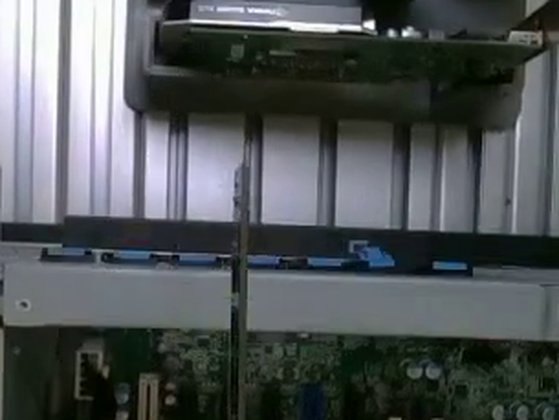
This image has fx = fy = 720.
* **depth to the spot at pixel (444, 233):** 383 millimeters
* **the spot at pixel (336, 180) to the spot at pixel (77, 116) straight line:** 136 millimeters
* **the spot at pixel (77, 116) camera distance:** 357 millimeters
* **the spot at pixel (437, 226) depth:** 392 millimeters
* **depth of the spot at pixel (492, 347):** 376 millimeters
